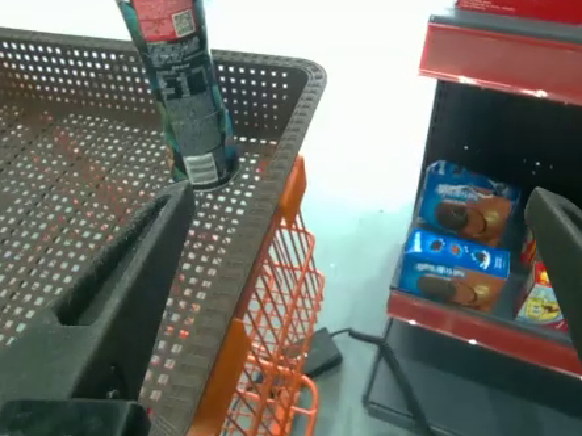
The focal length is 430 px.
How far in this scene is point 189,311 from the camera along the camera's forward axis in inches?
12.96

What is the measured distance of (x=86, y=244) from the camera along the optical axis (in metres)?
0.39

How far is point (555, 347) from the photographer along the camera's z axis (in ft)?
1.90

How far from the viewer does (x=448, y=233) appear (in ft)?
2.34
